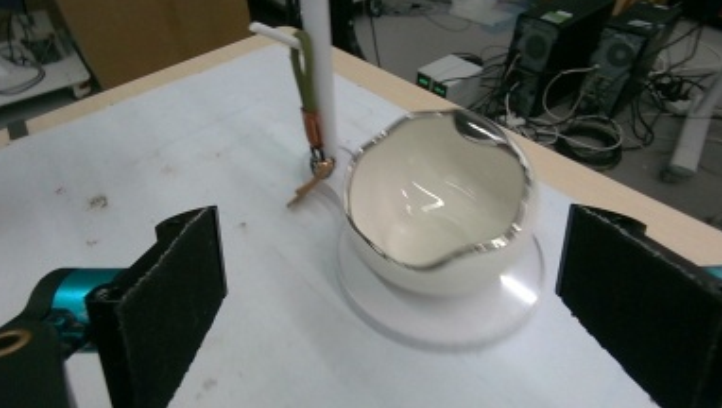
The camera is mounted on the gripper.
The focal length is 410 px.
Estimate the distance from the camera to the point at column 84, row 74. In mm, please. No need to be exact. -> around 1772 millimeters
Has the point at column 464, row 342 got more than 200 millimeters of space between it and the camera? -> yes
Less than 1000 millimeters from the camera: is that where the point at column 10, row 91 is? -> no
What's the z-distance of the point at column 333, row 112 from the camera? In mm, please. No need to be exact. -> around 372 millimeters
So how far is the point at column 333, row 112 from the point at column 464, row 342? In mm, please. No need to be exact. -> around 221 millimeters
